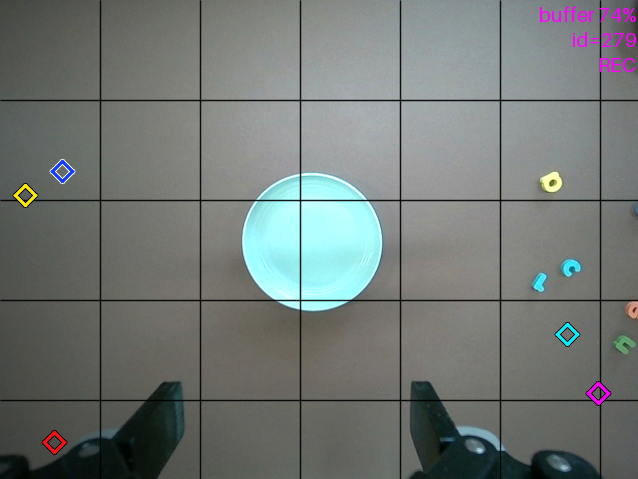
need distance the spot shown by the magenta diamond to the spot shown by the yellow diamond 93 cm
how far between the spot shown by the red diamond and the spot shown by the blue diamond 45 cm
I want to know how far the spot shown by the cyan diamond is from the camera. 59 cm
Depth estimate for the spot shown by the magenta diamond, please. 60 cm
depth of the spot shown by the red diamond 64 cm
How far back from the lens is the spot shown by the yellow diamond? 57 cm
